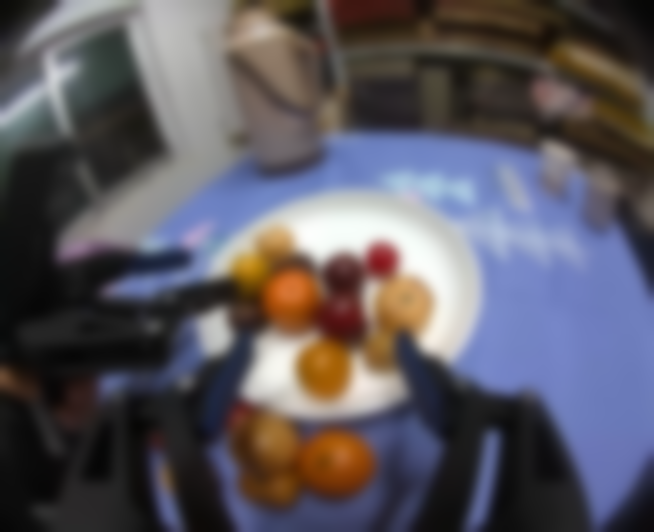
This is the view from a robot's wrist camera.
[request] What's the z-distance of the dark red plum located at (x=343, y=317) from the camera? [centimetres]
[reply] 17.0 centimeters
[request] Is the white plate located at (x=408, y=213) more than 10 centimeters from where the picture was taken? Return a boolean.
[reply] true
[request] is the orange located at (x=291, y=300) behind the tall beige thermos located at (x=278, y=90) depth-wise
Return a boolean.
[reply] false
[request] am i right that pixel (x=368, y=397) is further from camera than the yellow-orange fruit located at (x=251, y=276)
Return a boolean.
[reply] false
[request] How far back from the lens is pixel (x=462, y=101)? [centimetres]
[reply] 112.9 centimeters
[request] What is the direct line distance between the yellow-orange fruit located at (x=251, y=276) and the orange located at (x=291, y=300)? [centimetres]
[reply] 4.1 centimeters
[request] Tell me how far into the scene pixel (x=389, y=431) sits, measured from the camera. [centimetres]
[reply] 14.1 centimeters
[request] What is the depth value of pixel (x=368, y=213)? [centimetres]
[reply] 29.1 centimeters
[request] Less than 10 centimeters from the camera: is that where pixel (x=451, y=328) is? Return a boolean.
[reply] false
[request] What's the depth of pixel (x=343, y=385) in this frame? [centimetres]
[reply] 15.0 centimeters
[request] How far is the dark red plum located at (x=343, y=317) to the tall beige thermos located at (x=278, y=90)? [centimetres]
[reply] 41.8 centimeters
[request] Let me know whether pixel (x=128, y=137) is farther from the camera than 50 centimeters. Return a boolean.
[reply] true
